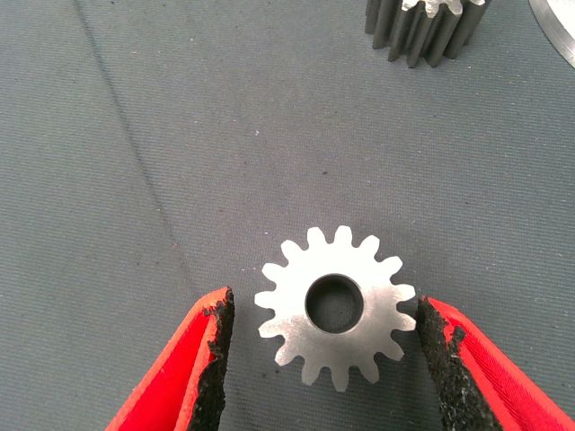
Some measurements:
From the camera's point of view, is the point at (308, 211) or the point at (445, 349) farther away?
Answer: the point at (308, 211)
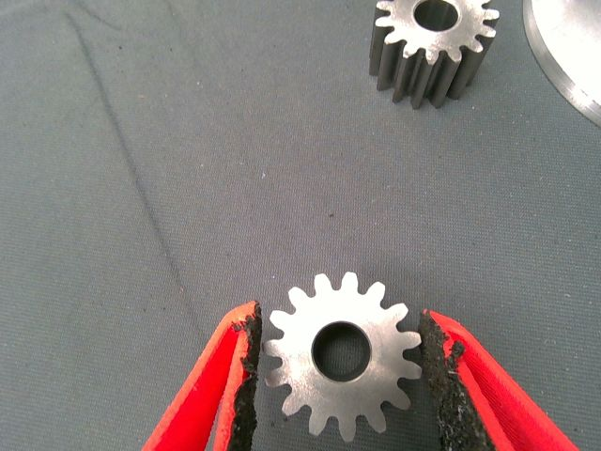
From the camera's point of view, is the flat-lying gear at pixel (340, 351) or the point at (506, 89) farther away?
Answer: the point at (506, 89)
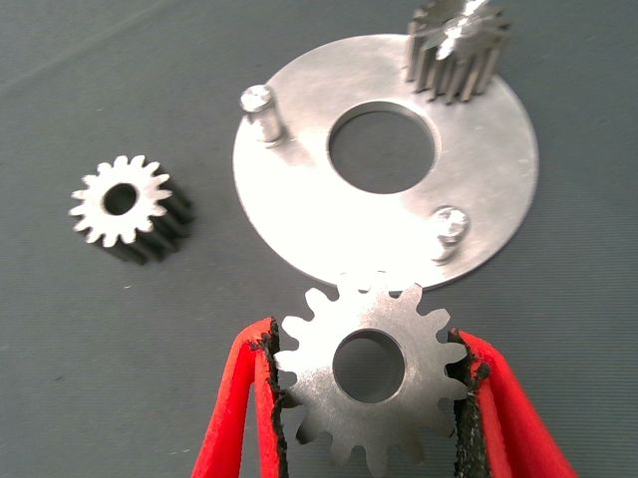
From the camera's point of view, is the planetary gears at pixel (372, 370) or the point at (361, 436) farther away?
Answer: the planetary gears at pixel (372, 370)
